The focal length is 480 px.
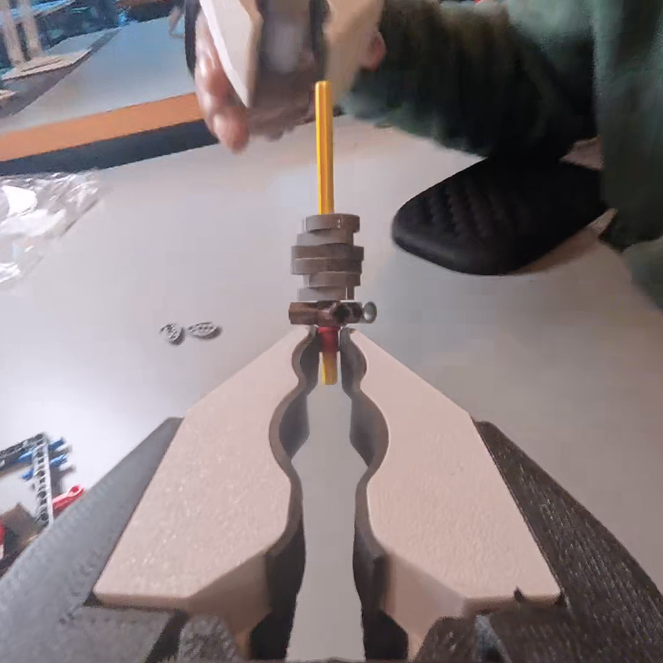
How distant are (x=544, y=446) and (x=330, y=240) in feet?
0.525

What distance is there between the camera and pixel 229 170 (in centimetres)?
59.9

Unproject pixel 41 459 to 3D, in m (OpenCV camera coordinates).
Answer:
(-0.163, 0.073, 0.261)

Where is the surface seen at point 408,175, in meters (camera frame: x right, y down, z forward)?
(0.080, -0.158, 0.511)

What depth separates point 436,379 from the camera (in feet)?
0.906

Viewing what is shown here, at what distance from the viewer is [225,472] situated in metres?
0.081

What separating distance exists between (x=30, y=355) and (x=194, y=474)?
0.343 m

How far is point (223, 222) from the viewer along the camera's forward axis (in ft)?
1.597

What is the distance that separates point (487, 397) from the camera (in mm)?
260

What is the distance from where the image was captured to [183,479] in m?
0.080

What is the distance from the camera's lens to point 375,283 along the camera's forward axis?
366 millimetres

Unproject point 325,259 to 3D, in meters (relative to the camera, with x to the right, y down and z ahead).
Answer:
(-0.002, -0.020, 0.141)

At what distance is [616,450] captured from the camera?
0.222 meters

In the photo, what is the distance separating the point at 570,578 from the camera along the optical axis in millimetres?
64
